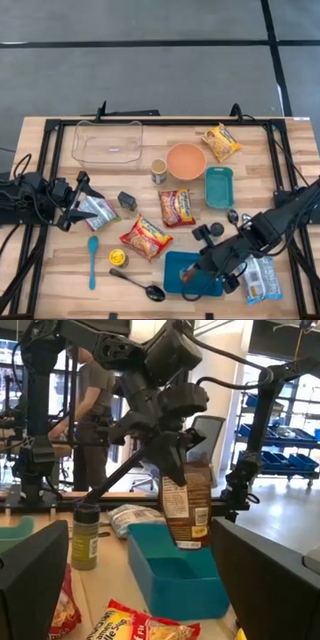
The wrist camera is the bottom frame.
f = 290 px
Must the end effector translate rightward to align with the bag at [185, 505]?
Yes
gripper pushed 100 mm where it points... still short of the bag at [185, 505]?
Yes
